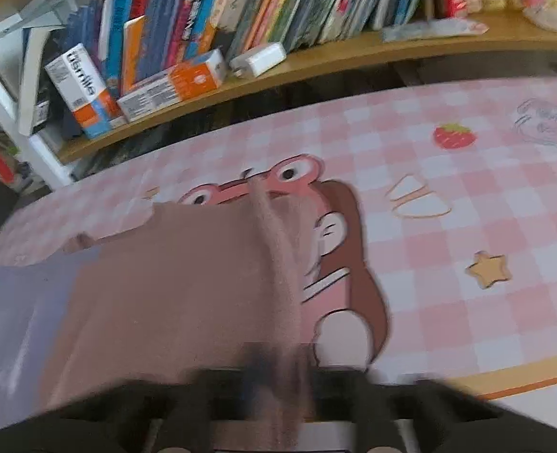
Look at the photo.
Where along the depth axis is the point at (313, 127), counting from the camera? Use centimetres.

35.2 centimetres

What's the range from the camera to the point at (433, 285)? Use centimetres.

18.6 centimetres

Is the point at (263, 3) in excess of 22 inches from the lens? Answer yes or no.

no

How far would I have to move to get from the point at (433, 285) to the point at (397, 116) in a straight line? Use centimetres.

19.3 centimetres

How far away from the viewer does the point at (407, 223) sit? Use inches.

8.8 inches

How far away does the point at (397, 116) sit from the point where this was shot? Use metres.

0.319 metres

